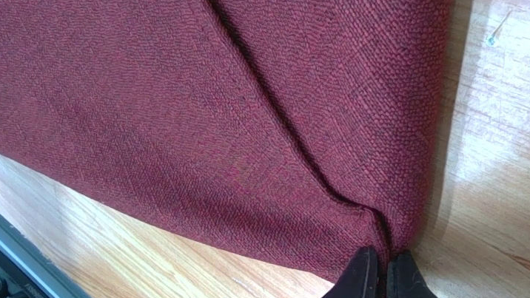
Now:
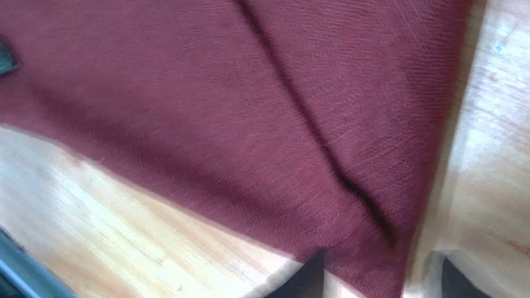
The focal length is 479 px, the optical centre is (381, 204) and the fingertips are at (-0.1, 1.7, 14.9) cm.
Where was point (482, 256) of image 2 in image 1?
[487, 273]
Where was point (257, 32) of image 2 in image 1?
[234, 42]
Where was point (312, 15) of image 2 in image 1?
[283, 20]
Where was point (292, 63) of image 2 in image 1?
[272, 73]
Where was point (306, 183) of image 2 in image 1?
[307, 199]
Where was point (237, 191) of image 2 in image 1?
[241, 211]
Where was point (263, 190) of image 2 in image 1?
[267, 207]
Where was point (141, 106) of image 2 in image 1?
[130, 128]
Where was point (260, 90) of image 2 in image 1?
[244, 109]
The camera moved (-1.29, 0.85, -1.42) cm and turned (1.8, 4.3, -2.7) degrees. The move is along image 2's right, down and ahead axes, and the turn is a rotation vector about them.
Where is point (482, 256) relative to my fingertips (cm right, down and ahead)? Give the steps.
Same point in image 1: (487, 273)
Lens distortion: small
Without the rotation = (487, 273) rotated by (-1.8, -4.3, 2.7) degrees = (447, 291)
Parallax in x = 447 − 482 = -35 px
Pixels from centre = 447 − 381 = 66 px
Depth = (focal length × move right − pixels from centre × move ahead) / parallax = (479 × (-1.29) − 66 × (-1.42)) / (-35) = (-617.91 − (-93.72)) / (-35) = -524.19 / (-35) = 15.0 cm
Right of the camera = (x − centre x) × depth / focal length = (482 − 381) × 15.0 / 479 = 3.2 cm
Down from the camera = (y − centre y) × depth / focal length = (256 − 204) × 15.0 / 479 = 1.6 cm
From the fingertips = (right, down, depth) − fingertips = (3.2, 1.6, 15.0) − (-0.1, 1.7, 14.9) = (3.3, -0.1, 0.1) cm
Is that point where the fingertips would close? maybe
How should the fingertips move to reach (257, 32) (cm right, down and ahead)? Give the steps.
Same point in image 1: (234, 42)
Lens distortion: small
Without the rotation = (234, 42) rotated by (-1.8, -4.3, 2.7) degrees = (203, 47)
Parallax in x = 203 − 257 = -54 px
Pixels from centre = 203 − 381 = -178 px
Depth = (focal length × move right − pixels from centre × move ahead) / parallax = (479 × (-1.29) − (-178) × (-1.42)) / (-54) = (-617.91 − 252.76) / (-54) = -870.67 / (-54) = 16.1 cm
Right of the camera = (x − centre x) × depth / focal length = (257 − 381) × 16.1 / 479 = -4.2 cm
Down from the camera = (y − centre y) × depth / focal length = (32 − 204) × 16.1 / 479 = -5.8 cm
From the fingertips = (right, down, depth) − fingertips = (-4.2, -5.8, 16.1) − (-0.1, 1.7, 14.9) = (-4.1, -7.5, 1.2) cm
Is that point where the fingertips would close? no
